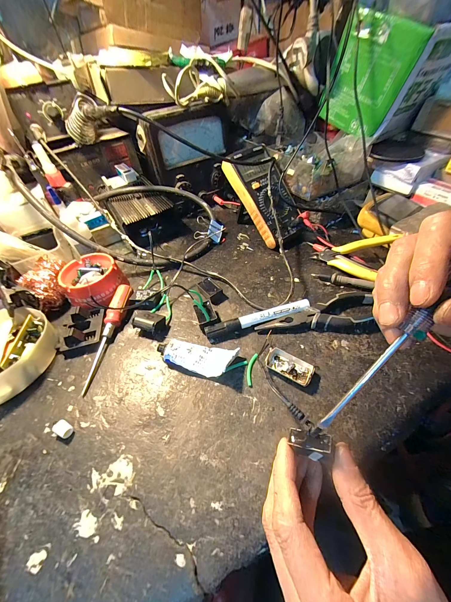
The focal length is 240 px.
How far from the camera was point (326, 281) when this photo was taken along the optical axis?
0.354 m

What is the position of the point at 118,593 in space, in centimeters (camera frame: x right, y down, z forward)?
(-7.3, 20.0, 16.5)

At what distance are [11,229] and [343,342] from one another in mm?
547

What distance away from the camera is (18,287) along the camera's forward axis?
316mm

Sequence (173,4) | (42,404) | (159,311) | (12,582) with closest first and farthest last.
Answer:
(12,582) → (42,404) → (159,311) → (173,4)

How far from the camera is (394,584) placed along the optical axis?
0.131m

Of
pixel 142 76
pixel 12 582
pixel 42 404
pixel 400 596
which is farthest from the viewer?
pixel 142 76

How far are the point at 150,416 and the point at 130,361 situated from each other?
0.075 meters

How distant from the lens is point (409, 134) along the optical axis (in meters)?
0.424

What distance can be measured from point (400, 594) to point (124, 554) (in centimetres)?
17.7

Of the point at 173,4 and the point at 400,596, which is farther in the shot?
the point at 173,4

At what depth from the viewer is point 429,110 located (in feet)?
1.282

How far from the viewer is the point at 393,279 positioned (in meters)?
0.149

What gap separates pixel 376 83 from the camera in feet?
1.195

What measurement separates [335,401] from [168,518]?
0.178m

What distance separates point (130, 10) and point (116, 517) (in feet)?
2.359

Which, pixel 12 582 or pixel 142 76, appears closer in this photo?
pixel 12 582

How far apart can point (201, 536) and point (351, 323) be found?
24.9 centimetres

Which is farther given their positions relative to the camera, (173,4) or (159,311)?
(173,4)

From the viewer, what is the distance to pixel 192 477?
206 mm

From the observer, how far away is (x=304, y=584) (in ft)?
0.426

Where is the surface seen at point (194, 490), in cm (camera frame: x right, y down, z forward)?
(-2.6, 15.7, 20.0)

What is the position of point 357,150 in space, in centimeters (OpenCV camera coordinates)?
(21.6, -24.5, 39.2)
